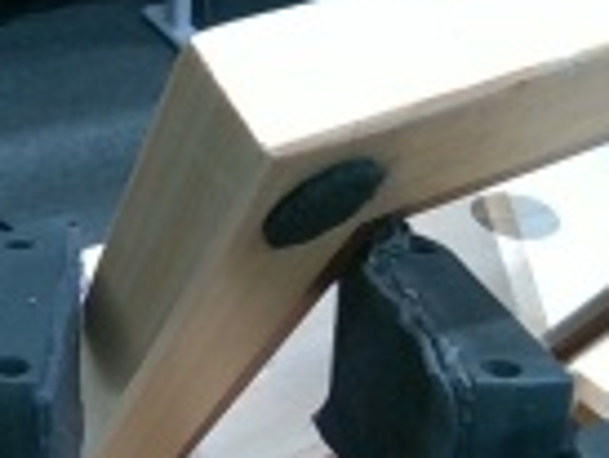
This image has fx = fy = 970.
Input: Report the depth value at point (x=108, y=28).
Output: Somewhere near 2324 millimeters.
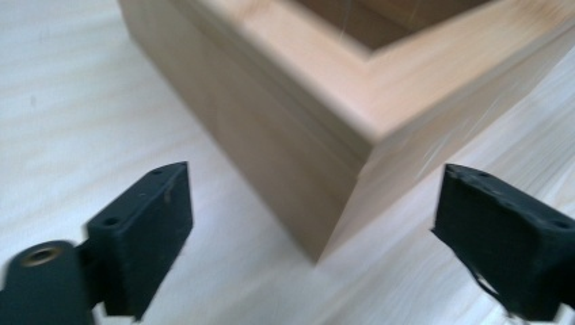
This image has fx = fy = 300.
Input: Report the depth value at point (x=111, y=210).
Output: Somewhere near 66 millimeters.
